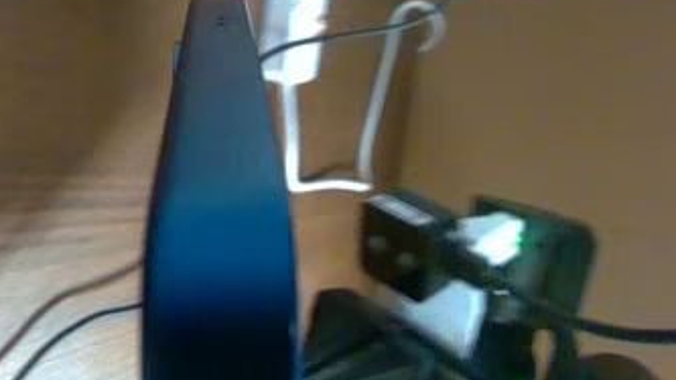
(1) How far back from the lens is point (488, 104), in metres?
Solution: about 0.859 m
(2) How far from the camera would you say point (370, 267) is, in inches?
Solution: about 12.9 in
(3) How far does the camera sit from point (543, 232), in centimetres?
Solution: about 36.5 cm
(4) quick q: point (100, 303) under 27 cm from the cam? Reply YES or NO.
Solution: NO
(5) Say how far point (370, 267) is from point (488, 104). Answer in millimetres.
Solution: about 574 mm
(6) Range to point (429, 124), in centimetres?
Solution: about 89.2 cm
